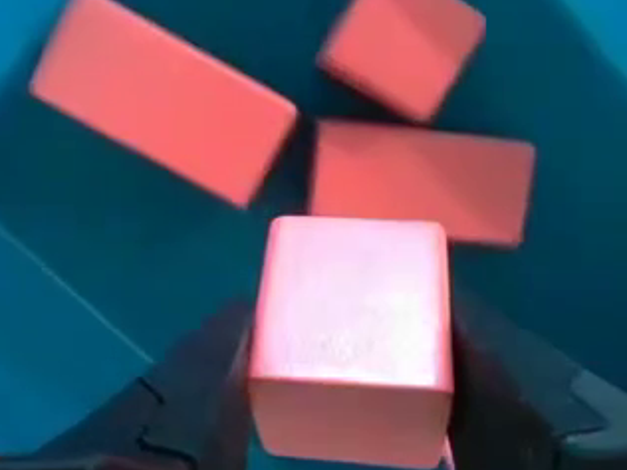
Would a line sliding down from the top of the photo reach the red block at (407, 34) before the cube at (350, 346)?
Yes
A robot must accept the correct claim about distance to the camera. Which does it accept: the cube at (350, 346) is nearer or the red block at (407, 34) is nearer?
The cube is nearer
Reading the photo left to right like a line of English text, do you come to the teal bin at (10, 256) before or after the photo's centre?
Before
